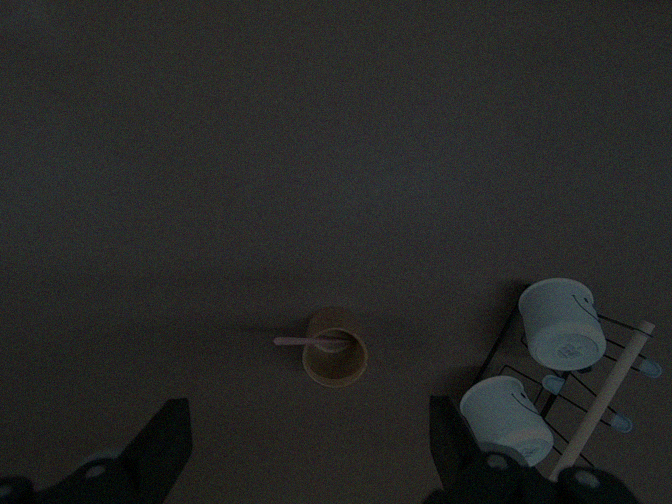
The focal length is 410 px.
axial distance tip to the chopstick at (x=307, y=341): 324 millimetres
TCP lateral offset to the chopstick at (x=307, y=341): left 24 millimetres
